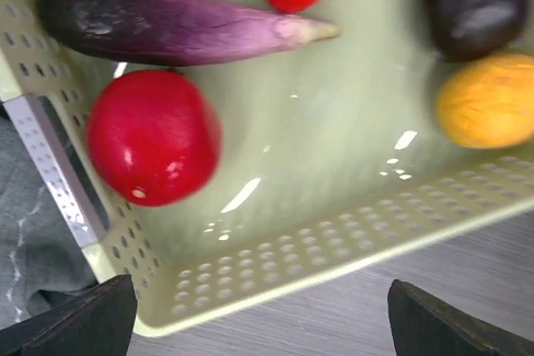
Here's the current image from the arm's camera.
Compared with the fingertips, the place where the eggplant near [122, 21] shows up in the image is higher.
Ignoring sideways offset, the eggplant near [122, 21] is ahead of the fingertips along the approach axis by 15.1 centimeters.
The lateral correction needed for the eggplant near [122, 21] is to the left.
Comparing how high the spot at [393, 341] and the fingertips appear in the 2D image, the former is lower.
